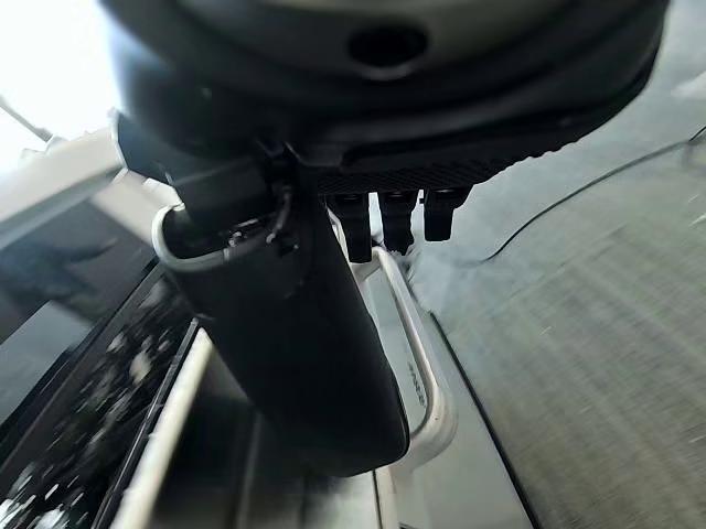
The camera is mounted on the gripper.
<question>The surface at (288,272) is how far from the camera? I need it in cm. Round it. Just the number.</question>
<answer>7</answer>
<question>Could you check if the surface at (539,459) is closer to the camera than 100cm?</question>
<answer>Yes</answer>
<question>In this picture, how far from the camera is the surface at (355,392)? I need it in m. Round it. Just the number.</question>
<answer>0.08</answer>
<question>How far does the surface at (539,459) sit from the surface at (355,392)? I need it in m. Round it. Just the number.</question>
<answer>0.64</answer>
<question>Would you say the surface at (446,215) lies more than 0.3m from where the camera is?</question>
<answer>No</answer>
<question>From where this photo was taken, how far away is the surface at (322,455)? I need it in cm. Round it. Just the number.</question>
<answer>9</answer>
